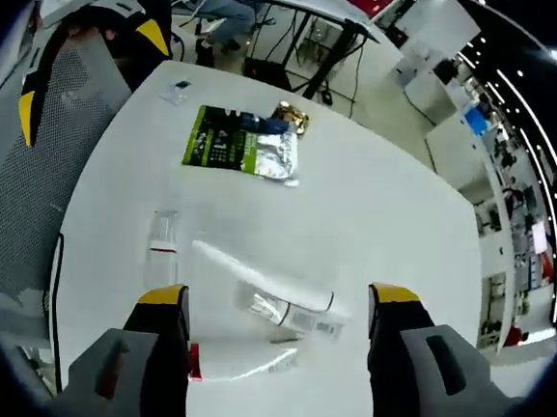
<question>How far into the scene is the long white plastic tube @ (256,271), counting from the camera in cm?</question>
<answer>22.2</answer>
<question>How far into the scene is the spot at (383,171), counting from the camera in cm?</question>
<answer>36.8</answer>
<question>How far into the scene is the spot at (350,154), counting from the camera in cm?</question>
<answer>34.5</answer>
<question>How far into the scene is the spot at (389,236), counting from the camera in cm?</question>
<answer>31.5</answer>
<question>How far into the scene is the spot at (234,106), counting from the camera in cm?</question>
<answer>29.1</answer>
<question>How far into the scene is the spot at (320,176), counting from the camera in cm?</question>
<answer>30.1</answer>
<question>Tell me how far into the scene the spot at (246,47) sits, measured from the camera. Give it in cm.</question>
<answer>147.7</answer>
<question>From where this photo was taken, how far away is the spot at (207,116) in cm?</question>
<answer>26.6</answer>
